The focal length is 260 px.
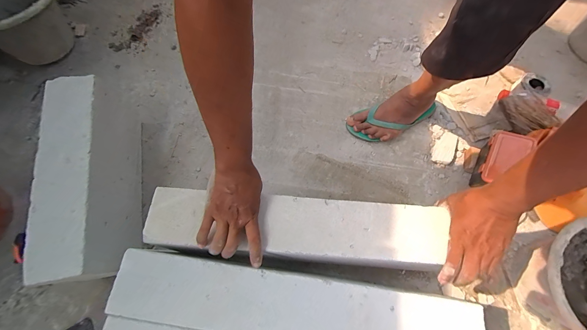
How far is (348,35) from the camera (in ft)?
2.892

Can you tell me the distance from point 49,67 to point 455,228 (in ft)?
3.930

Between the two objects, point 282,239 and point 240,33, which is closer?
point 240,33

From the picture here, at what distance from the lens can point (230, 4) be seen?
25.8 centimetres

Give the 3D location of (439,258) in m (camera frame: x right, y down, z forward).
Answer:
(0.245, 0.158, 0.438)

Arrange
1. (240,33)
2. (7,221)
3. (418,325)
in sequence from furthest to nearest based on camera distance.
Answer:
1. (7,221)
2. (418,325)
3. (240,33)

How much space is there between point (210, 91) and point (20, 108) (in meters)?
0.882

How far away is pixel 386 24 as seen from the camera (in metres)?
0.898

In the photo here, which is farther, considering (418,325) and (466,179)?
(466,179)

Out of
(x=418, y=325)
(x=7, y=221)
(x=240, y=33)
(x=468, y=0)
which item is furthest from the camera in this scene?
(x=7, y=221)

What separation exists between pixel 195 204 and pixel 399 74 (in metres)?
0.722

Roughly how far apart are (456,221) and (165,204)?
1.677 ft

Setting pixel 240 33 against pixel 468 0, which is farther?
pixel 468 0

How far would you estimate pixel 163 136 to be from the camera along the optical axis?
0.749 meters

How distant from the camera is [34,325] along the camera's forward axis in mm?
588

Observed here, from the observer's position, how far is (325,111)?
2.576ft

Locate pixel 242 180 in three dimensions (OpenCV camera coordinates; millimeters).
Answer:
(-81, 25, 418)

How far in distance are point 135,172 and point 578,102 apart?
1349 millimetres

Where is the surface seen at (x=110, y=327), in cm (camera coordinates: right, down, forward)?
(-28.4, 25.3, 40.5)

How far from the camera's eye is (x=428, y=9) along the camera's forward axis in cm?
94.7

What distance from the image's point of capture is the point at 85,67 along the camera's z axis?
911mm

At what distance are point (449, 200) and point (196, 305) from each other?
18.28 inches

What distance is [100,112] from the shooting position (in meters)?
0.563
